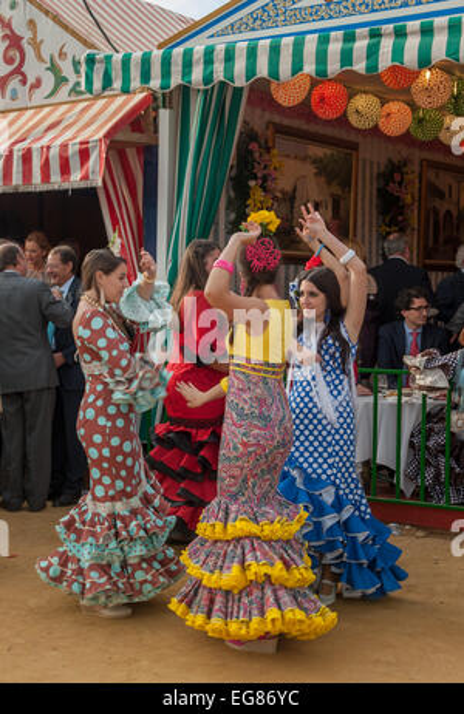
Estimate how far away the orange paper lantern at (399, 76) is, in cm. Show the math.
Opposite edges: (379, 76), (417, 76)
Physical span ~ 30.6 cm
Span in the image = 417 - 379 = 38 px
Focal length ~ 940 px
Depth = focal length * physical span / span in the image = 940 * 30.6 / 38 = 756.9 cm
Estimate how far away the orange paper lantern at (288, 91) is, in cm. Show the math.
Opposite edges: (270, 88), (310, 88)
Physical span ~ 32.1 cm
Span in the image = 310 - 270 = 40 px
Depth = focal length * physical span / span in the image = 940 * 32.1 / 40 = 754.4 cm
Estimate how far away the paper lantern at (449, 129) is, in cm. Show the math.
Opposite edges: (455, 115), (446, 145)
Physical span ~ 29.3 cm
Span in the image = sqrt((455 - 446)**2 + (145 - 115)**2) = 31 px
Depth = focal length * physical span / span in the image = 940 * 29.3 / 31 = 888.5 cm
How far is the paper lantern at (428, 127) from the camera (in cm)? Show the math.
Opposite edges: (410, 125), (443, 125)
Physical span ~ 29.4 cm
Span in the image = 443 - 410 = 33 px
Depth = focal length * physical span / span in the image = 940 * 29.4 / 33 = 837.5 cm
